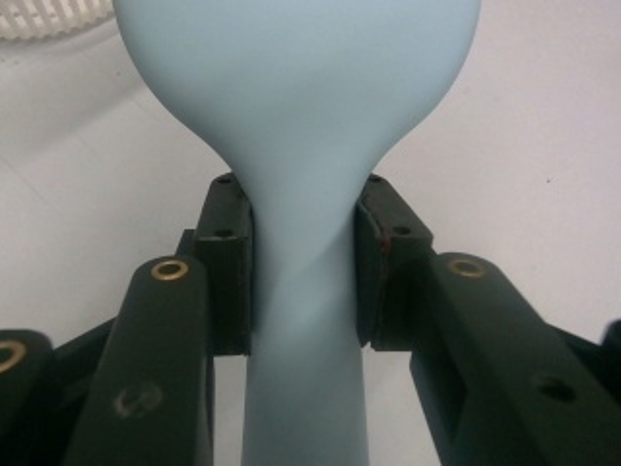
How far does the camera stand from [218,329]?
0.08m

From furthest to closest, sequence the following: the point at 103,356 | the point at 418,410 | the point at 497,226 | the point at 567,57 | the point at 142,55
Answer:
1. the point at 567,57
2. the point at 497,226
3. the point at 418,410
4. the point at 142,55
5. the point at 103,356

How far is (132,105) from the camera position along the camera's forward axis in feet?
0.62

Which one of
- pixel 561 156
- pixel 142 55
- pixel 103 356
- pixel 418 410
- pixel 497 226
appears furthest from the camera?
pixel 561 156

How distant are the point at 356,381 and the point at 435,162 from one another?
0.468ft

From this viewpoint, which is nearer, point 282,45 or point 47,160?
point 282,45

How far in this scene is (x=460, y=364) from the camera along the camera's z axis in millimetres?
63

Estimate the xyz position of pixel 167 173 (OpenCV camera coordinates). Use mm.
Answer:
(-62, -26, 179)

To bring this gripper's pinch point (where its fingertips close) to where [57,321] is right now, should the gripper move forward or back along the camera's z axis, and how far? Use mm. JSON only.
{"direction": "forward", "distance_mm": 41}

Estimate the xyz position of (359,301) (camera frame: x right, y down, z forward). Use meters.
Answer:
(0.010, 0.015, 0.090)

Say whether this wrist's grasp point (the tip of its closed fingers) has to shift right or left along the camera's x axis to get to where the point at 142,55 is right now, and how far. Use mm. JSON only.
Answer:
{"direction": "left", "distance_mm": 26}

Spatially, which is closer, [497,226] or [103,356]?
[103,356]

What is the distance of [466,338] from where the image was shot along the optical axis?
0.205 ft

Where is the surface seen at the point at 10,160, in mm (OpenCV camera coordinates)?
(-127, -31, 167)

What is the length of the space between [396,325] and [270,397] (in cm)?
3.0

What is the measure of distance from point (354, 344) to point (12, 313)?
132mm

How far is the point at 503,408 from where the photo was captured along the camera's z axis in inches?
2.08

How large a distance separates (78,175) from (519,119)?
0.22 meters

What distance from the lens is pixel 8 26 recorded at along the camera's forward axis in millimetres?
177

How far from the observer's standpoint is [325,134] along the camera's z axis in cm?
8.1

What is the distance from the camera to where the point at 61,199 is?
0.542ft

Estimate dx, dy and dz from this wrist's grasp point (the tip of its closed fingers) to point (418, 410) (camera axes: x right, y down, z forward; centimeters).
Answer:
(4.5, 7.2, 5.5)

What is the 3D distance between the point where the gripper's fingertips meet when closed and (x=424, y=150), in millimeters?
122

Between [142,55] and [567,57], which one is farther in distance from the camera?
[567,57]

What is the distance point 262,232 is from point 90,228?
10.8 cm

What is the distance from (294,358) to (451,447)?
0.03 m

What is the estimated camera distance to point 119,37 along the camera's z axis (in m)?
0.20
